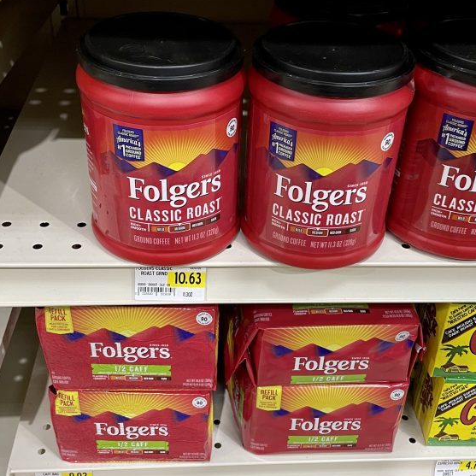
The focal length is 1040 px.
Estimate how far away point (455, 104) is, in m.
0.691
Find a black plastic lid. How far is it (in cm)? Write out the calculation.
Location: (161, 51)
Endpoints: (78, 49), (241, 55)
Size in pixels = sqrt((241 - 78)**2 + (55 - 49)**2) = 163 px
Real size ~ 10.7 cm
Distance from the camera = focal length * real size / size in pixels = 1040 * 10.7 / 163 = 68.3 cm
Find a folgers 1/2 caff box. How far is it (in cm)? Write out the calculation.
Location: (326, 343)
Endpoints: (233, 343), (419, 342)
Size in pixels = sqrt((419 - 233)**2 + (343 - 342)**2) = 186 px
Real size ~ 14.6 cm
Distance from the camera = focal length * real size / size in pixels = 1040 * 14.6 / 186 = 81.6 cm
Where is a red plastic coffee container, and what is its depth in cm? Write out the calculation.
Location: (162, 134)
Endpoints: (155, 12), (169, 264)
Size in pixels = sqrt((169 - 155)**2 + (264 - 12)**2) = 252 px
Real size ~ 16.6 cm
Distance from the camera = focal length * real size / size in pixels = 1040 * 16.6 / 252 = 68.5 cm
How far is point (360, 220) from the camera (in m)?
0.719
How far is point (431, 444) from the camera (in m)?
0.911
